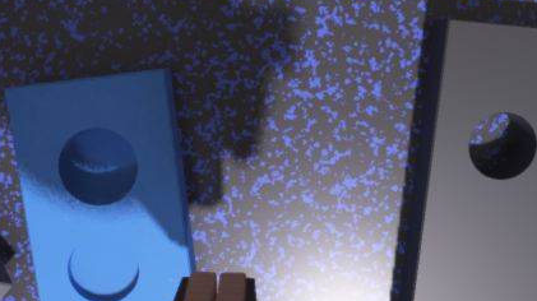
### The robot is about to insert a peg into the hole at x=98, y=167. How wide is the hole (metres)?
about 0.02 metres

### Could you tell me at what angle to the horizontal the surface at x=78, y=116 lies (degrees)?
about 0 deg

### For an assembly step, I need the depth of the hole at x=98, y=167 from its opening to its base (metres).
about 0.01 metres

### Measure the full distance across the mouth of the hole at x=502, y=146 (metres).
about 0.02 metres

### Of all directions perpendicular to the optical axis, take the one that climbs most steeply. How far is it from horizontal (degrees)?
about 9 deg

